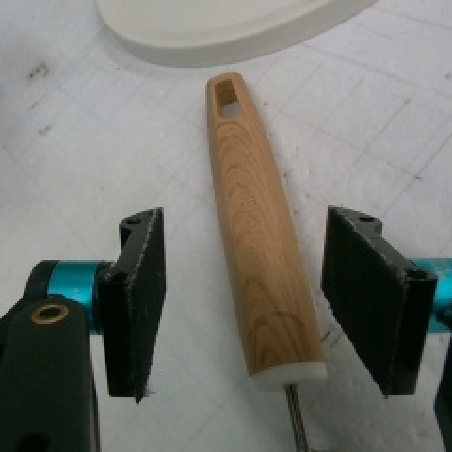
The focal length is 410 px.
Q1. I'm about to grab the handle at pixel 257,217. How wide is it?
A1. 2.3 centimeters.

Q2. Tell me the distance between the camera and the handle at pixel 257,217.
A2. 13.5 centimeters.

